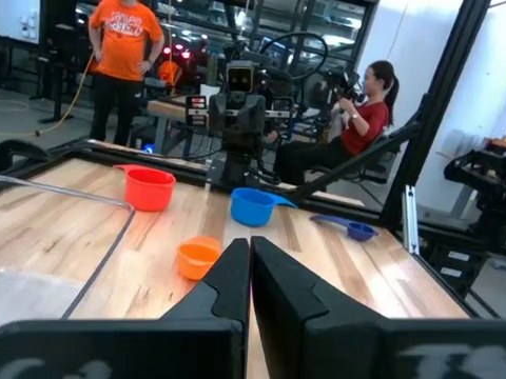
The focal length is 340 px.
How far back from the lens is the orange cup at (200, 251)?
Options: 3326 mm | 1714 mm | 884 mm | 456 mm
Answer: 456 mm
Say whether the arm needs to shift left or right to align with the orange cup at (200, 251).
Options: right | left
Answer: left
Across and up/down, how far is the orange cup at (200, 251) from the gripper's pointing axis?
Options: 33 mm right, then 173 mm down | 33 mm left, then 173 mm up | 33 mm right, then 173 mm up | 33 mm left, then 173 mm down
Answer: 33 mm left, then 173 mm down
